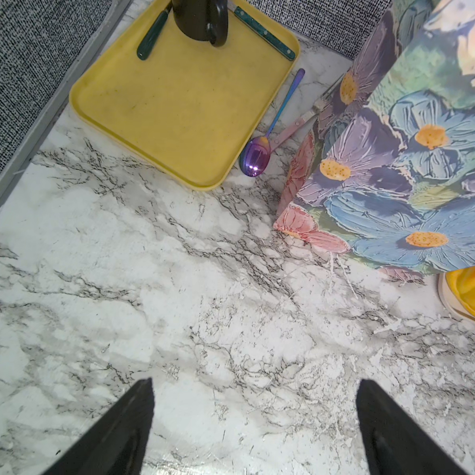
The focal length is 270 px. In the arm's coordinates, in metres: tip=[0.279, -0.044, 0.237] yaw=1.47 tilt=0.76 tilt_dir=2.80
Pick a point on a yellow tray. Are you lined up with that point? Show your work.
Yellow tray: pixel (183, 102)
Where the gripper would land if it went straight down: (207, 340)
Error right in the picture ≈ -0.046 m
Error up in the picture ≈ 0.300 m
Picture right, in the arm's axes = (cos(yaw), sin(yaw)) = (cos(1.47), sin(1.47)) = (0.101, 0.995)
Picture up, in the arm's axes = (-sin(yaw), cos(yaw)) = (-0.995, 0.101)
Move = error right × picture right + error up × picture up = -0.046 × (0.101, 0.995) + 0.300 × (-0.995, 0.101) = (-0.303, -0.015) m
New position = tip + move = (0.279, -0.044) + (-0.303, -0.015) = (-0.024, -0.059) m
Distance to move = √((-0.303)² + (-0.015)²) = 0.303 m
Lined up (within 0.02 m)? 0.303 ≥ 0.02, so no
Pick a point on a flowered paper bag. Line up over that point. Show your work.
Flowered paper bag: pixel (459, 165)
Where the gripper would land if it went straight down: (207, 340)
Error right in the picture ≈ 0.148 m
Error up in the picture ≈ 0.116 m
Picture right, in the arm's axes = (cos(yaw), sin(yaw)) = (cos(1.47), sin(1.47)) = (0.101, 0.995)
Picture up, in the arm's axes = (-sin(yaw), cos(yaw)) = (-0.995, 0.101)
Move = error right × picture right + error up × picture up = 0.148 × (0.101, 0.995) + 0.116 × (-0.995, 0.101) = (-0.100, 0.159) m
New position = tip + move = (0.279, -0.044) + (-0.100, 0.159) = (0.179, 0.115) m
Distance to move = √((-0.100)² + 0.159²) = 0.188 m
Already lined up (within 0.02 m)? 0.188 ≥ 0.02, so no
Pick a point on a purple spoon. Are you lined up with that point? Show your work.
Purple spoon: pixel (255, 154)
Where the gripper would land if it went straight down: (207, 340)
Error right in the picture ≈ 0.054 m
Error up in the picture ≈ 0.228 m
Picture right, in the arm's axes = (cos(yaw), sin(yaw)) = (cos(1.47), sin(1.47)) = (0.101, 0.995)
Picture up, in the arm's axes = (-sin(yaw), cos(yaw)) = (-0.995, 0.101)
Move = error right × picture right + error up × picture up = 0.054 × (0.101, 0.995) + 0.228 × (-0.995, 0.101) = (-0.221, 0.077) m
New position = tip + move = (0.279, -0.044) + (-0.221, 0.077) = (0.058, 0.033) m
Distance to move = √((-0.221)² + 0.077²) = 0.234 m
Lined up (within 0.02 m)? 0.234 ≥ 0.02, so no
